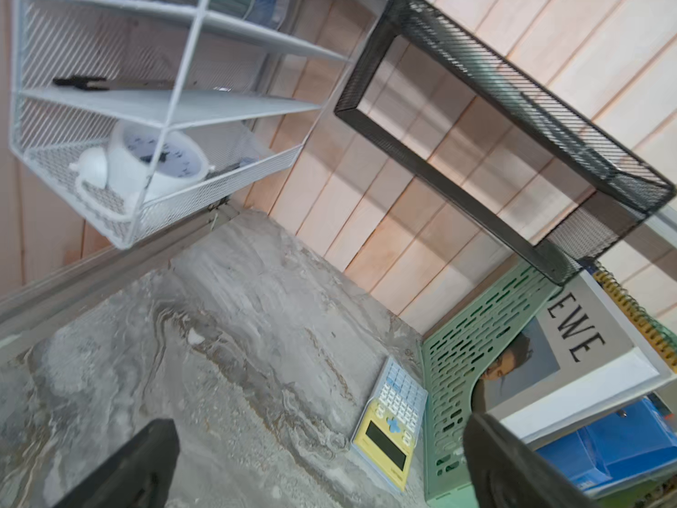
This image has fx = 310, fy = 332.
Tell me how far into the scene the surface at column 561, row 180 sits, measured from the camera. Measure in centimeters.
About 45.7 centimeters.
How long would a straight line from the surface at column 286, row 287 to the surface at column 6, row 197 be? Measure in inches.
Straight line: 13.2 inches.
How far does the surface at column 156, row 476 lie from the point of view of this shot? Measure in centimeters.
Approximately 7.8 centimeters.
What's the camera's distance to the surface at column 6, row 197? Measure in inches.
Around 10.1 inches.
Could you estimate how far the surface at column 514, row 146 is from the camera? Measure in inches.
I'd say 18.0 inches.
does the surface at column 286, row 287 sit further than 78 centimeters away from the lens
no
